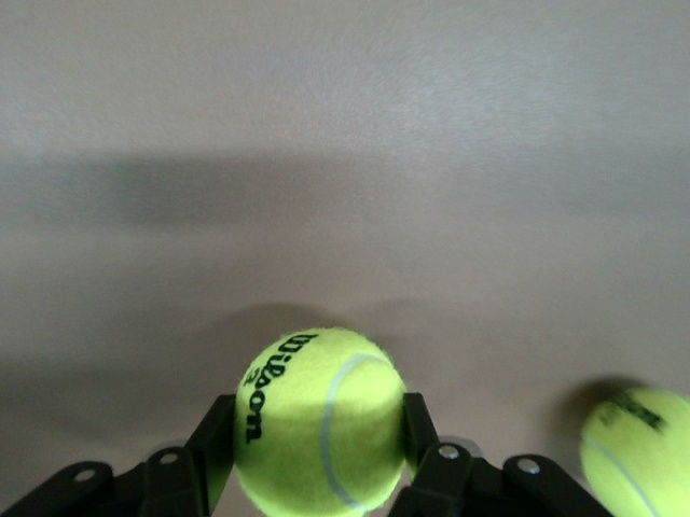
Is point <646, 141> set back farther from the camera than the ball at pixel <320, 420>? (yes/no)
yes
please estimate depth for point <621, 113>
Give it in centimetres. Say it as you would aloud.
eighteen centimetres
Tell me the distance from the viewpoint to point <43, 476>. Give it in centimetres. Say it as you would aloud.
twenty-one centimetres
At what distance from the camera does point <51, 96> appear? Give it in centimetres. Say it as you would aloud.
seventeen centimetres
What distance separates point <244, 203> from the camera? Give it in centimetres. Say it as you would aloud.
eighteen centimetres
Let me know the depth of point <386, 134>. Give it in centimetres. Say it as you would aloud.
eighteen centimetres
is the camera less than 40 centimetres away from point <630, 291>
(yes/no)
yes
